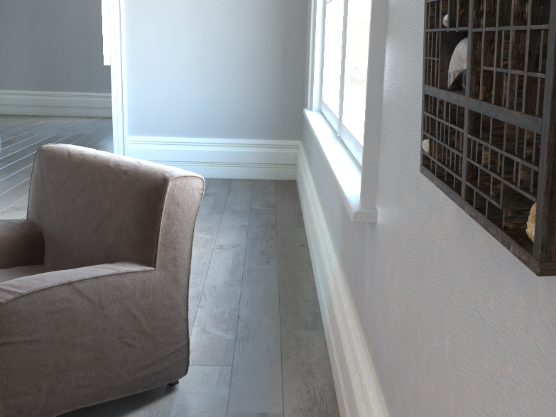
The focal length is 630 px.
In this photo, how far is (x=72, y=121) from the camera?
897 cm

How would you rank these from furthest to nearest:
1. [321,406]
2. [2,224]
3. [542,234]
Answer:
1. [2,224]
2. [321,406]
3. [542,234]

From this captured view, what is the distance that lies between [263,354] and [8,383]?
1.06 metres

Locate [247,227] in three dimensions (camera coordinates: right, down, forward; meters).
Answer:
(-0.20, 0.13, 4.21)

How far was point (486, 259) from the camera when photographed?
0.87m

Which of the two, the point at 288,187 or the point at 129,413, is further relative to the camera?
the point at 288,187

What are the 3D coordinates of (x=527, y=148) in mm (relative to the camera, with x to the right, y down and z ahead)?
(241, -57, 598)

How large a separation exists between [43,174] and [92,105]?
741cm

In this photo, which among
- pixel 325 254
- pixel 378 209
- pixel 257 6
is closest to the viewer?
pixel 378 209

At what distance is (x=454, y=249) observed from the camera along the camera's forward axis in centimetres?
102

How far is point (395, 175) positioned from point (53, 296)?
1.00 metres

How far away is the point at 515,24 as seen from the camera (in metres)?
0.61

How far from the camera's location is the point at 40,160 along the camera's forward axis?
2.46 meters

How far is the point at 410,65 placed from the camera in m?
1.36

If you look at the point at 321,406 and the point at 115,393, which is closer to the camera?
the point at 115,393

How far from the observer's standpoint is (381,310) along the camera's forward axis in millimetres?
1646

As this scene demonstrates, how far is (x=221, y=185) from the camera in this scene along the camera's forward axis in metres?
5.39

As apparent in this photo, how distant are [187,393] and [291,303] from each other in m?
0.88

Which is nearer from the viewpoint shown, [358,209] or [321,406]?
[358,209]

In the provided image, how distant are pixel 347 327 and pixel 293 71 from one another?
3700 mm

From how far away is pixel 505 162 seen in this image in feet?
2.12

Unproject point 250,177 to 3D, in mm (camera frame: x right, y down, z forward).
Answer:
(-247, -281, 5648)

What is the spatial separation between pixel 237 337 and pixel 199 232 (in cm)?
149
